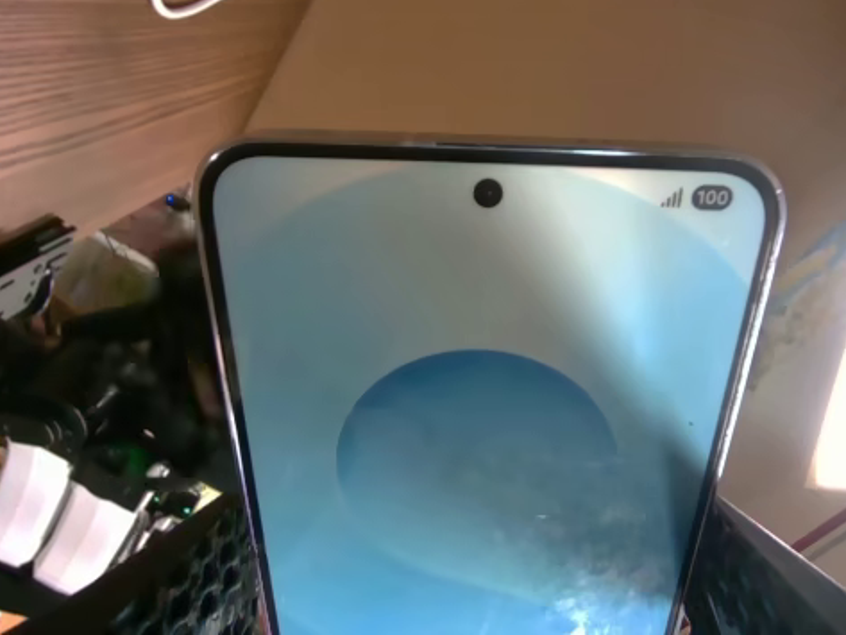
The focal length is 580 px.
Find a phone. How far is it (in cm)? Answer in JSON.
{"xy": [487, 301], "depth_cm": 7.5}
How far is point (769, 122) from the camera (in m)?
0.783
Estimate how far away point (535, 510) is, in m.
0.087
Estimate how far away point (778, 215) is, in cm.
6.9
